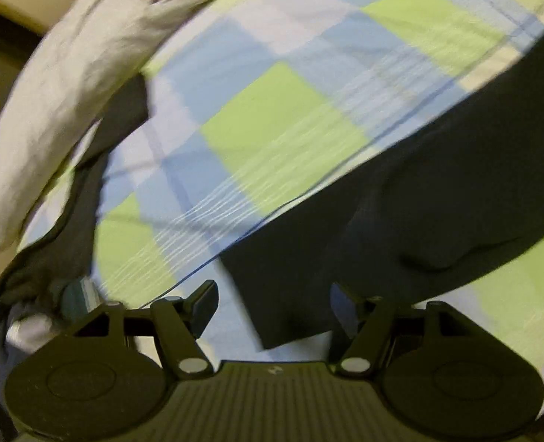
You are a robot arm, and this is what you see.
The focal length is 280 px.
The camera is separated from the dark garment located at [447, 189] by 24 cm.
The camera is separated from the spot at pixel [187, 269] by 34 cm.
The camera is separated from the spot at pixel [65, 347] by 6 cm.
